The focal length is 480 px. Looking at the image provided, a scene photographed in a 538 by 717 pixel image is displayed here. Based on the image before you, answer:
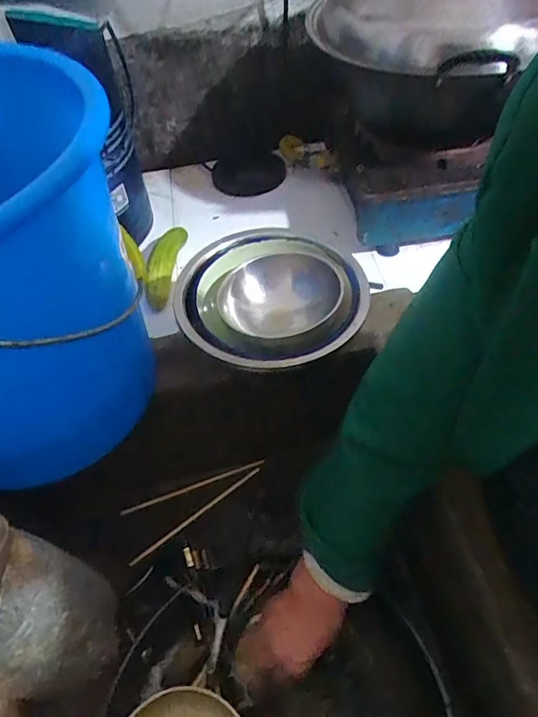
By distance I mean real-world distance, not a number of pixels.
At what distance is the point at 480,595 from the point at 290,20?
2.731ft

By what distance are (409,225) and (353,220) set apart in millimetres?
113

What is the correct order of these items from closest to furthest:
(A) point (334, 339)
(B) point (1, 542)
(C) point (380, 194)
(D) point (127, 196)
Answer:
(B) point (1, 542) < (A) point (334, 339) < (C) point (380, 194) < (D) point (127, 196)

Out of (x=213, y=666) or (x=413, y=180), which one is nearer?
(x=213, y=666)

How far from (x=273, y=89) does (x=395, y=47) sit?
1.041 feet

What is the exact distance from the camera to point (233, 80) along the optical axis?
85.7 cm

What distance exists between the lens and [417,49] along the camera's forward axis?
592mm

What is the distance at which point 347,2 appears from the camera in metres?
0.613

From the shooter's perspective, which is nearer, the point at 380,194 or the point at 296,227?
the point at 380,194

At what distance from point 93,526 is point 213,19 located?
76.2 cm

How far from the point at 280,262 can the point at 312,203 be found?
311 millimetres

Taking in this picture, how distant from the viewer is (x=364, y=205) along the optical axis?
25.92 inches

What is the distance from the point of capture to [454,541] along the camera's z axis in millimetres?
423

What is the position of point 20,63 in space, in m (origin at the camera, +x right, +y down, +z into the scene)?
(-0.207, -0.246, 0.403)

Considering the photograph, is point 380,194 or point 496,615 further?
point 380,194

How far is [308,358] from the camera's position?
1.521 feet

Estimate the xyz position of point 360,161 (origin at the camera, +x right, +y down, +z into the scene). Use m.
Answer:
(0.130, -0.282, 0.689)

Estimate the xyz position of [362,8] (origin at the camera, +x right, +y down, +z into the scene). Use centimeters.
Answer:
(11.8, -44.2, 61.0)

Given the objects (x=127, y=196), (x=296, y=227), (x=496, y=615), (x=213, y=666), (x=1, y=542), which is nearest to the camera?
(x=1, y=542)

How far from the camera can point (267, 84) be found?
2.852 feet

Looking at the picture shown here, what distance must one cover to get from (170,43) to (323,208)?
0.347m

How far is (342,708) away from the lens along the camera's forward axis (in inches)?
20.56

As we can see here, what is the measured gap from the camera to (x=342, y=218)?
0.778m
